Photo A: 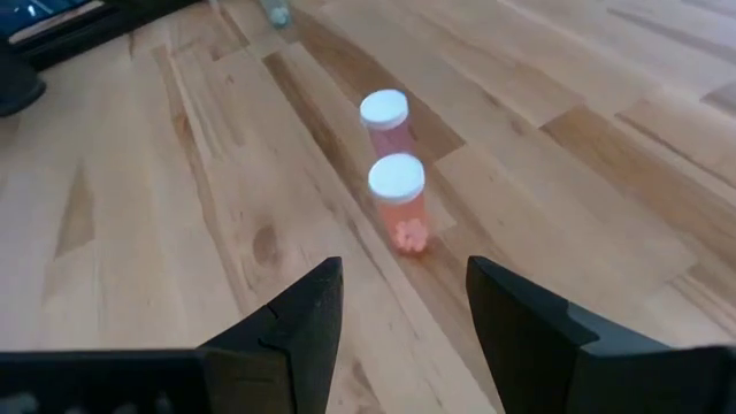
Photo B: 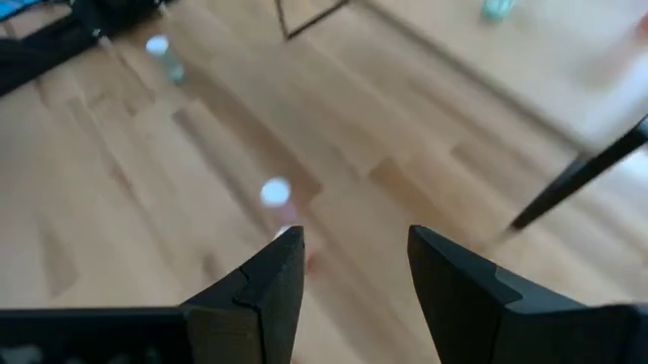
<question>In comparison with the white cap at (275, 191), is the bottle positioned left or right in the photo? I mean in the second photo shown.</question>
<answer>left</answer>
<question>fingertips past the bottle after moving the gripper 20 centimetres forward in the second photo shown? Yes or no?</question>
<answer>no</answer>
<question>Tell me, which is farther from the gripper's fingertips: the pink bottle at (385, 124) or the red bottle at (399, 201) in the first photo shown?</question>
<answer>the pink bottle</answer>
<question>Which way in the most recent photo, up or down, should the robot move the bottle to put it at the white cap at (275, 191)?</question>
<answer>down</answer>
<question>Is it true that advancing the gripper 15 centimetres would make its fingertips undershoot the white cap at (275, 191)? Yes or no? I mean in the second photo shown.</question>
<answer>yes</answer>
